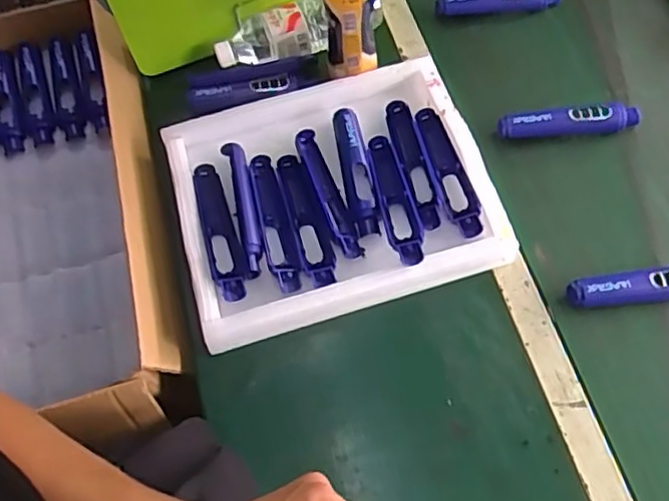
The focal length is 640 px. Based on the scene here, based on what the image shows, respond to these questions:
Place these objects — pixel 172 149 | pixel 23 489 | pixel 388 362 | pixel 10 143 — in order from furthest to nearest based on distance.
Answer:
pixel 10 143 > pixel 172 149 > pixel 388 362 > pixel 23 489

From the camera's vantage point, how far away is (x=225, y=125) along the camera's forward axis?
0.80 m

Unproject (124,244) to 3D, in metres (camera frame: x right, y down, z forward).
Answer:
(-0.262, -0.007, 0.797)

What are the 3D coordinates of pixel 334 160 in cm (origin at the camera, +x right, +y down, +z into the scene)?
(0.0, -11.8, 83.8)

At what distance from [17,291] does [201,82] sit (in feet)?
1.17

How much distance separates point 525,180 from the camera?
78.1cm

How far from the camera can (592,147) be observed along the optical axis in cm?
79.0

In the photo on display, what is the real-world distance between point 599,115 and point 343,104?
1.030 feet

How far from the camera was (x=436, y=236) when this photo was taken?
2.326ft

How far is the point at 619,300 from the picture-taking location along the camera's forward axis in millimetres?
692

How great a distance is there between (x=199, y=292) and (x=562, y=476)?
1.361ft

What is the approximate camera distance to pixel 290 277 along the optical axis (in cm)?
70.5

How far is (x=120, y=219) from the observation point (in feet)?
2.66

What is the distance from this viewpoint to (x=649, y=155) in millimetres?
786

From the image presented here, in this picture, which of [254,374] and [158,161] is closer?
[254,374]

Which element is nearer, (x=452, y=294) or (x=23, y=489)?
(x=23, y=489)

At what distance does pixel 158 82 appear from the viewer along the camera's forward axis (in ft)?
2.87

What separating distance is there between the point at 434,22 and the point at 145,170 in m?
0.45

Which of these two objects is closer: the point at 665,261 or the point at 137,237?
the point at 665,261

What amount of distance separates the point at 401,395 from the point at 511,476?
5.22 inches

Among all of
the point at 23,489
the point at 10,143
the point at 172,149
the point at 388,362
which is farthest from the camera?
the point at 10,143

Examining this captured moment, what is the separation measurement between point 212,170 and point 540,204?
398 mm

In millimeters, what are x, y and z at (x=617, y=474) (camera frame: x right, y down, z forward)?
(276, 219, 624)
